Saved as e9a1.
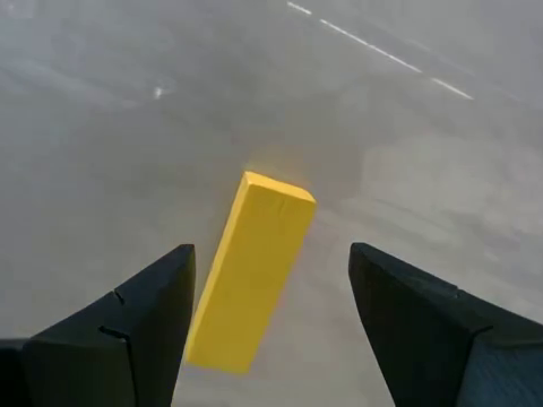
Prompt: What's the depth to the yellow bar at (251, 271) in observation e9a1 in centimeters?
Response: 12.2 centimeters

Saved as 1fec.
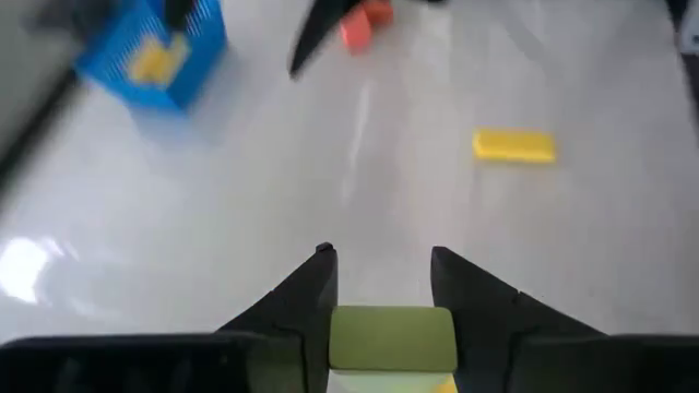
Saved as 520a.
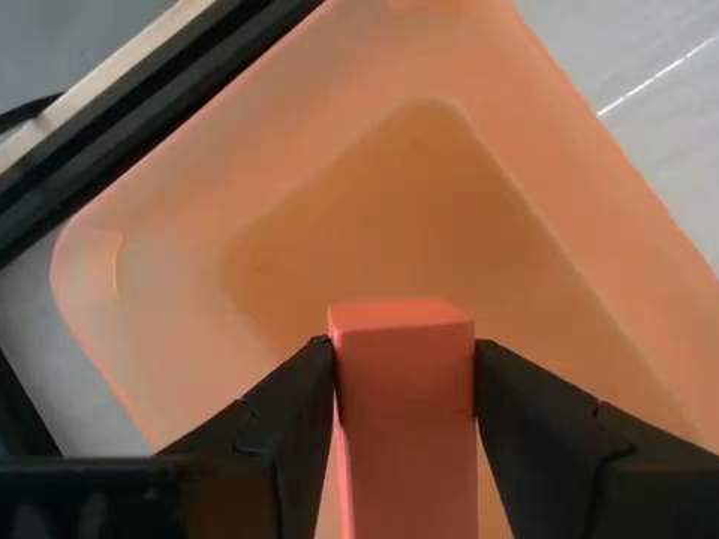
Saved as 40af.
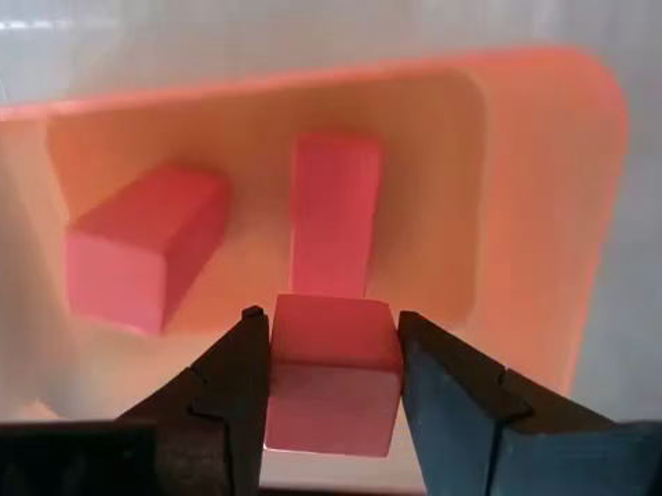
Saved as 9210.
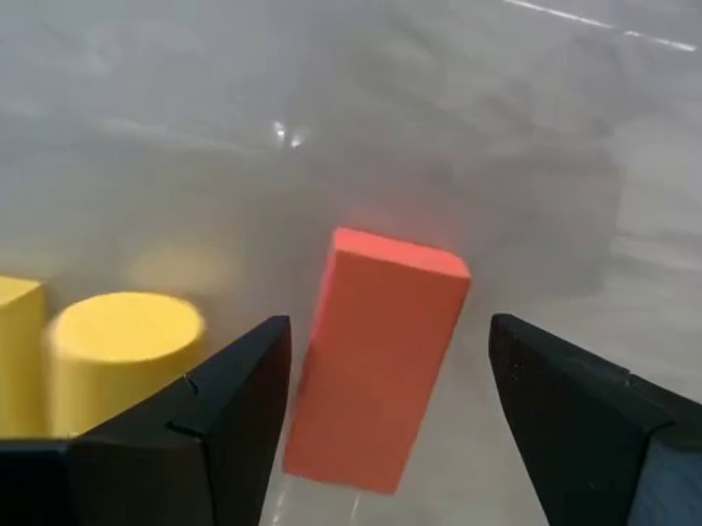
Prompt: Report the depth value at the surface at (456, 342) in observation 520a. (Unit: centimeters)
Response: 9.7 centimeters

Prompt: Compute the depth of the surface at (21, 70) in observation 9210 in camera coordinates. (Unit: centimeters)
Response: 10.4 centimeters

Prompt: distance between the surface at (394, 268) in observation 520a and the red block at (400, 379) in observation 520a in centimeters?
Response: 8.2 centimeters

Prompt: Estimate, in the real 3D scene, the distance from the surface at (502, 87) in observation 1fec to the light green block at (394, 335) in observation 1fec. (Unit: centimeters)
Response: 39.3 centimeters

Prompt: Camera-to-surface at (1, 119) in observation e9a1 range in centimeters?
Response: 11.7 centimeters

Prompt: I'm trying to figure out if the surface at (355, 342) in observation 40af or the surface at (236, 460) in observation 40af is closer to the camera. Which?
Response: the surface at (236, 460) in observation 40af

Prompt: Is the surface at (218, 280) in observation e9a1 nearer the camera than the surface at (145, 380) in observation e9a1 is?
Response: no

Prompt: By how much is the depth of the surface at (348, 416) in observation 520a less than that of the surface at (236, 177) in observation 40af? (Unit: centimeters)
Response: 7.2 centimeters

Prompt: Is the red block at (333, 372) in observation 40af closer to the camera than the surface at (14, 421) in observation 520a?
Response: yes

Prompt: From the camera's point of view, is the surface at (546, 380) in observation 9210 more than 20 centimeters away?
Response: no

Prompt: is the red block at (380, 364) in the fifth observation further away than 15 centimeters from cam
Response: no

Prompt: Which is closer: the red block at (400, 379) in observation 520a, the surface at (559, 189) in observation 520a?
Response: the red block at (400, 379) in observation 520a

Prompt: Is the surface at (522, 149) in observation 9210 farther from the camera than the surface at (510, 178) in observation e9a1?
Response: no

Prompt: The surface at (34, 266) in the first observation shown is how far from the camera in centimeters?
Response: 13.6 centimeters

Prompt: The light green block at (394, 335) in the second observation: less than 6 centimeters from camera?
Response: no

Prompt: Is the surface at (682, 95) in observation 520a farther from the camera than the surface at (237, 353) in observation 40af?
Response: yes

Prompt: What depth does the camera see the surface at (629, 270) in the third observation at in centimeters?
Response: 16.1 centimeters

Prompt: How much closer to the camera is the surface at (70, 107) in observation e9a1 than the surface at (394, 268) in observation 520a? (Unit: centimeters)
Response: 5.7 centimeters

